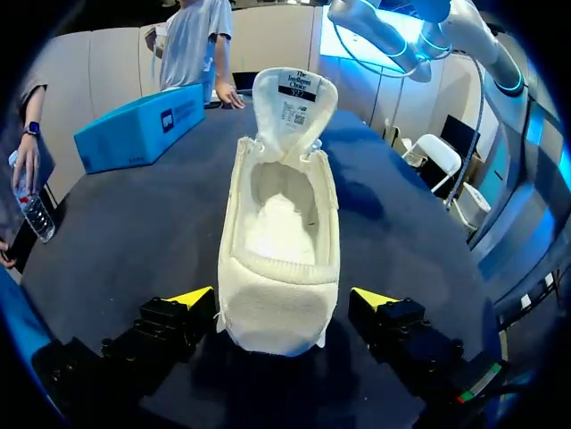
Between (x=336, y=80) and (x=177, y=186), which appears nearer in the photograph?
(x=177, y=186)

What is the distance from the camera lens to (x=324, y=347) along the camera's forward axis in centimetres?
13.4

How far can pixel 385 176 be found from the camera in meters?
0.353

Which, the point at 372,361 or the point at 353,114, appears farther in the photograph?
the point at 353,114

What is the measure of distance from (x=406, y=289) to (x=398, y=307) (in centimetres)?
14.4

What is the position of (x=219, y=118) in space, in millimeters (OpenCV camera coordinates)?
(-233, -362, 583)

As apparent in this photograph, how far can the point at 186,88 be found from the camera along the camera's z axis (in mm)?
406

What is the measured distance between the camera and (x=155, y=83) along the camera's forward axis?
139.7cm

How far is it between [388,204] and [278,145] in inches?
8.78

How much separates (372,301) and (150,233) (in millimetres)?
255

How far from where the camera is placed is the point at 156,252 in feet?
0.613

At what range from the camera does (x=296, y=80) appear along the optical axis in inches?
5.21

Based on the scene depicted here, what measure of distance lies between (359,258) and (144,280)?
24.8 cm

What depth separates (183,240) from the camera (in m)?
0.204

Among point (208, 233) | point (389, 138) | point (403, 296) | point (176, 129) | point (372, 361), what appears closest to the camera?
point (372, 361)

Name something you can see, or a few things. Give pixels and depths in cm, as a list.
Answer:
- tongue (294, 103): 14.5 cm

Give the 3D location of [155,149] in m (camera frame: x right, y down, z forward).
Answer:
(-0.291, -0.157, 0.337)

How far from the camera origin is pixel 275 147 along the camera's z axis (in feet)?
0.526
